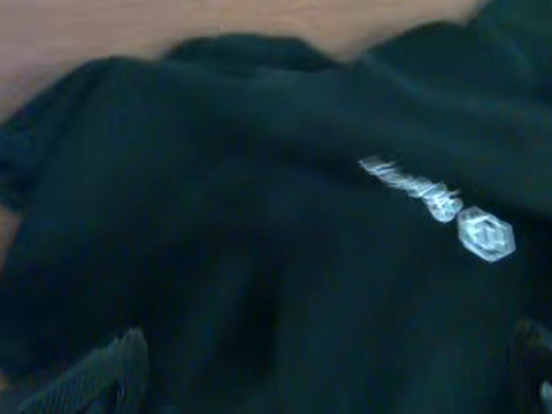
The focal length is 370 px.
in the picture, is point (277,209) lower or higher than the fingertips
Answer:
higher
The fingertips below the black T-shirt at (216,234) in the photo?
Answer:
yes
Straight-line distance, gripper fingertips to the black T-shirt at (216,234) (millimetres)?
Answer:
77
